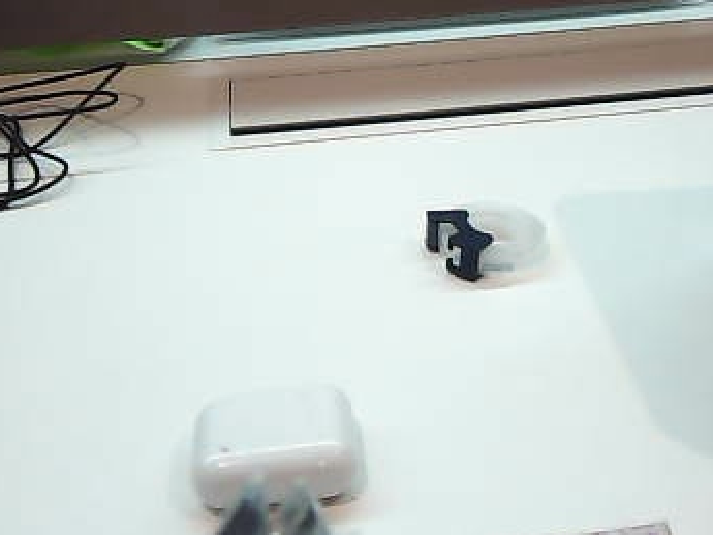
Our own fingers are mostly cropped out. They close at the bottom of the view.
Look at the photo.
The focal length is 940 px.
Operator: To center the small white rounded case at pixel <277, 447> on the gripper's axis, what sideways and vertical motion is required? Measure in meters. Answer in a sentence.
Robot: The alignment correction needed for the small white rounded case at pixel <277, 447> in the gripper's frame is 0.023 meters to the left and 0.163 meters down.
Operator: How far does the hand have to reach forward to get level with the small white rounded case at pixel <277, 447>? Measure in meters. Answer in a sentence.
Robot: Along where the gripper points, the separation between its tips and the small white rounded case at pixel <277, 447> is 0.164 meters.
